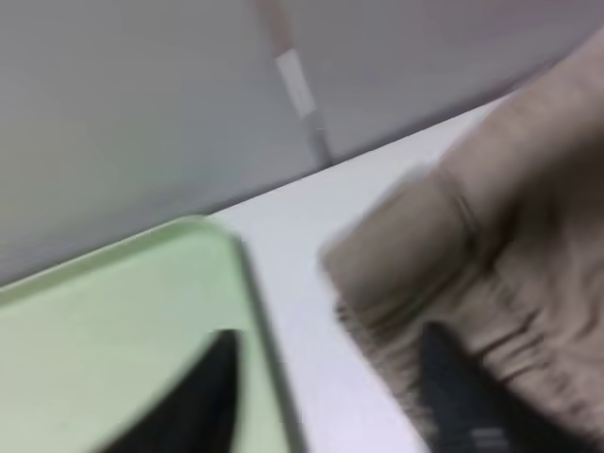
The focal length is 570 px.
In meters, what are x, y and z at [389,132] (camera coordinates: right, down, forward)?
(0.058, -0.060, 0.379)

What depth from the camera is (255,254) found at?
1.131ft

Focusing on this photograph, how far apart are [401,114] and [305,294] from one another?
0.140 m

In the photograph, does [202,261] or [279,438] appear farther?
[202,261]

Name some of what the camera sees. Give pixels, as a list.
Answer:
- gathered waistband [491,284]

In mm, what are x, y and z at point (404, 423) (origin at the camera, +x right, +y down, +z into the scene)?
(44, 86, 250)

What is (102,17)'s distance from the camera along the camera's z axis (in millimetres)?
284

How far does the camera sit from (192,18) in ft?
0.963

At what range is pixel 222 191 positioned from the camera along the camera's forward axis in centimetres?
38.9

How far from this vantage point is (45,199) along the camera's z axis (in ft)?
1.187

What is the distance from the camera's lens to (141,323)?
0.342 m

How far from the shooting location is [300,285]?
0.314m

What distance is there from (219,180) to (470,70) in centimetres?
17.4

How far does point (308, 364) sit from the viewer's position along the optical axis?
10.91 inches

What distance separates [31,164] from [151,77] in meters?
0.093

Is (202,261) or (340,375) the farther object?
(202,261)

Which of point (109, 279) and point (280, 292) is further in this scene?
point (109, 279)

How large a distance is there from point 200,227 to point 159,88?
0.100m
